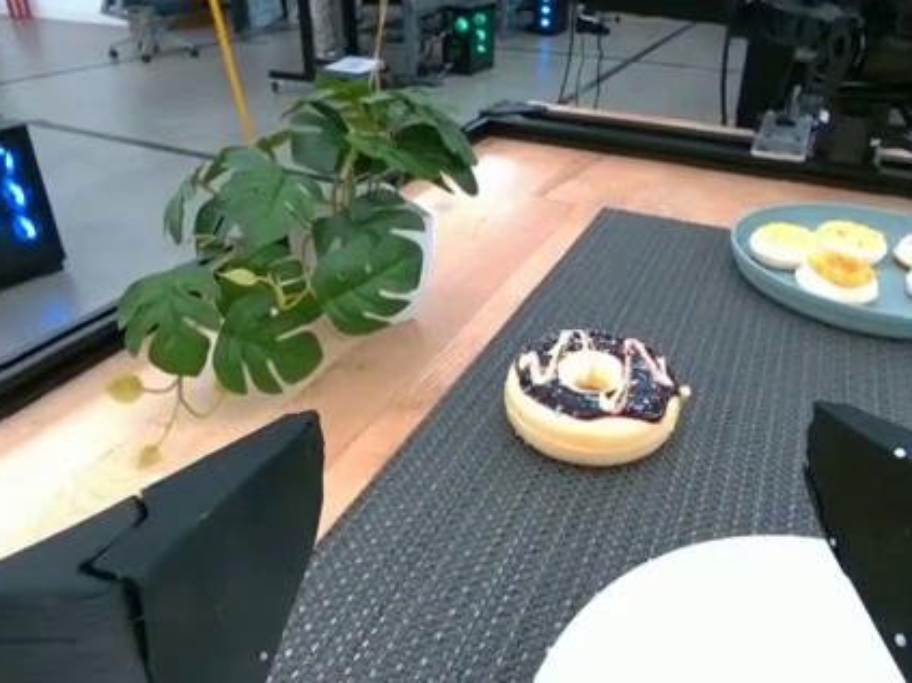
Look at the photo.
How far the fingers are from the chocolate-iced donut? A rough figure will do.
About 8 inches.
What's the distance to the potted green plant from the camera position? A rough figure will do.
About 14 inches.
Is the pointing axis of your fingers within 1.8 inches of the potted green plant?
No.
